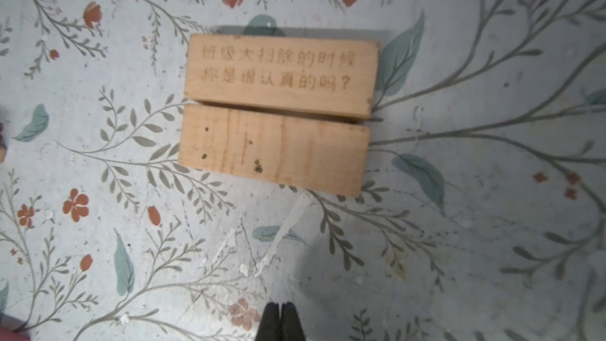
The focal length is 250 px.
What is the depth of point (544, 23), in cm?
8.9
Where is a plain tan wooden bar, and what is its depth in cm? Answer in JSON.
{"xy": [302, 153], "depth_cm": 9.4}
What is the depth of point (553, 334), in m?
0.091
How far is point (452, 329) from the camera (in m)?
0.098
